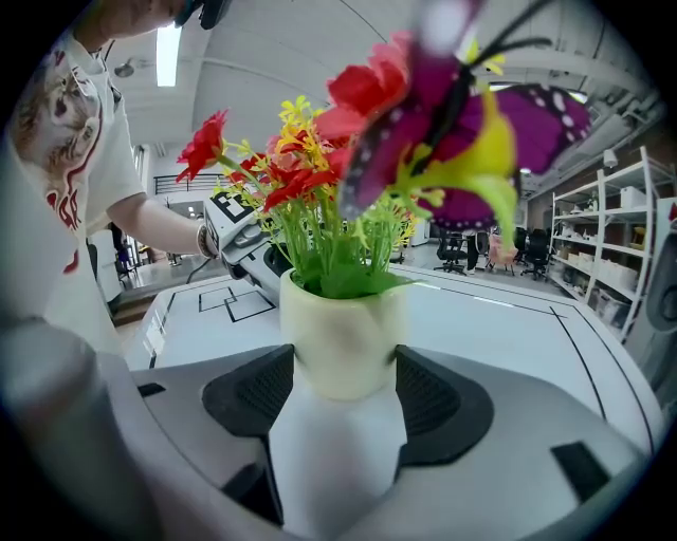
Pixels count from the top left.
measured depth of the point at (202, 185):
5.71 m
the point at (208, 179)–the point at (202, 185) distance:
0.47 m
sensor-to-point at (208, 179) distance:
5.88 m
